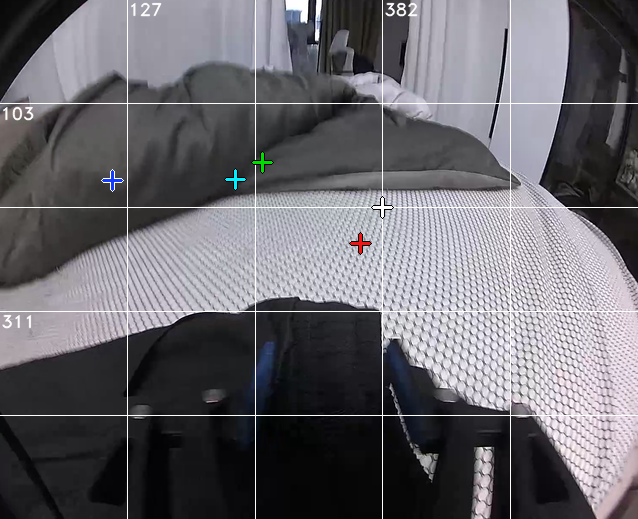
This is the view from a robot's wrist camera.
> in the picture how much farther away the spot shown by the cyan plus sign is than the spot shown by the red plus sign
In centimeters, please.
6.3
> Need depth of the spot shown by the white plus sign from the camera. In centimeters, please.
39.7
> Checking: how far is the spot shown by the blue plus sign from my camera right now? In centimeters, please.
29.9
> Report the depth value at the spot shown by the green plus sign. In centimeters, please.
41.0
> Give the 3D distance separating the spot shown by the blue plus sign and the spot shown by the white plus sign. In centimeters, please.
43.1
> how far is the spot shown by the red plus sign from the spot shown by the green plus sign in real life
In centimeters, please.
21.8
